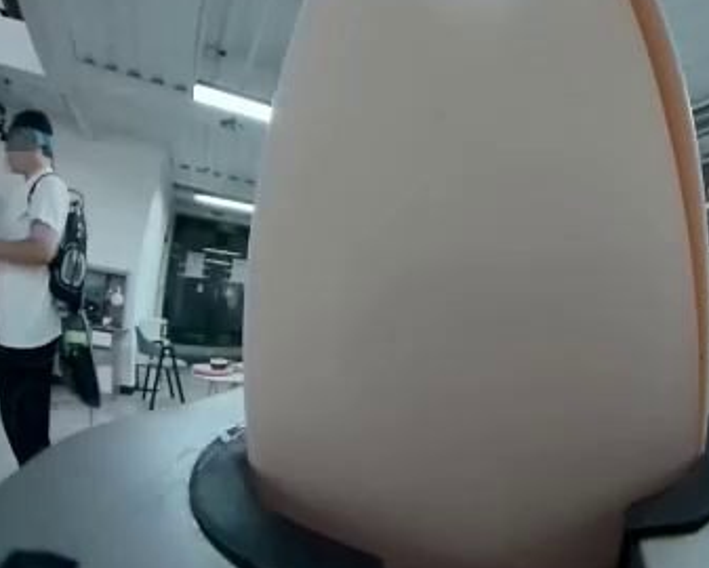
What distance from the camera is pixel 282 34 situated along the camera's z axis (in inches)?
74.05

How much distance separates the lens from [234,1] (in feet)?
5.283

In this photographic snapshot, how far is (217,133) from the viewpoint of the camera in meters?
3.328

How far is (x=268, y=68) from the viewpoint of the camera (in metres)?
2.247

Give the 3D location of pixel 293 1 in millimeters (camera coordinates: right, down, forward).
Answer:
(-524, -1687, 1580)

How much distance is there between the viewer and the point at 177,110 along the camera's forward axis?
291.6 centimetres

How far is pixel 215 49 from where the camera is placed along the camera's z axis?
6.786 feet

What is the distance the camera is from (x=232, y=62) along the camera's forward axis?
2195 millimetres

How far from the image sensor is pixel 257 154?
3744 millimetres

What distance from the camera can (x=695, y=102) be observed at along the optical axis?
4.629 feet
